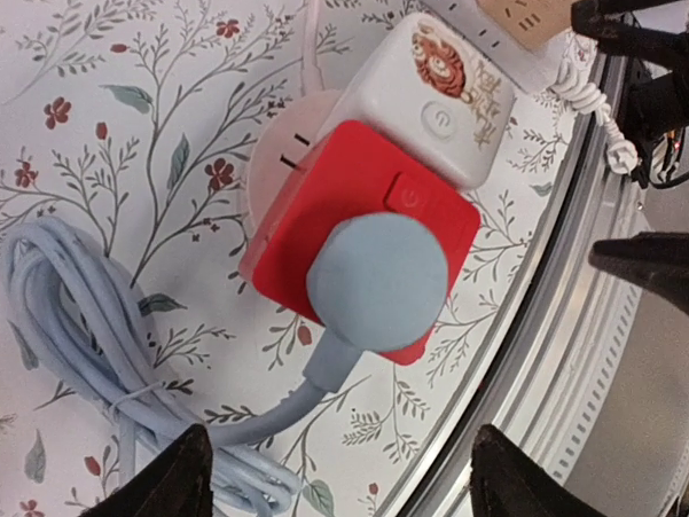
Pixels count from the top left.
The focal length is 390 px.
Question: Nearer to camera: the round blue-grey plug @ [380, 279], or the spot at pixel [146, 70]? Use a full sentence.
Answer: Looking at the round blue-grey plug @ [380, 279] and the spot at pixel [146, 70], what sits nearer the lens is the round blue-grey plug @ [380, 279].

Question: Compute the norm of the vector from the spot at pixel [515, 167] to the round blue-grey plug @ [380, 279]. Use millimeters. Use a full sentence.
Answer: Measured point to point, the spot at pixel [515, 167] and the round blue-grey plug @ [380, 279] are 210 mm apart.

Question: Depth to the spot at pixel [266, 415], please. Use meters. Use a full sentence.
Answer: Measured from the camera, the spot at pixel [266, 415] is 0.106 m away.

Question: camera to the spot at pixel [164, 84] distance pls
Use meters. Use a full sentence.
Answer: The distance from the camera to the spot at pixel [164, 84] is 0.175 m.

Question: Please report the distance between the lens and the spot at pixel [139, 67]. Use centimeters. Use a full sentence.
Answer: The range from the camera to the spot at pixel [139, 67] is 17.0 cm.

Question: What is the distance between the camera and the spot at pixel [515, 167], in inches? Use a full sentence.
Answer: The camera is separated from the spot at pixel [515, 167] by 10.1 in.

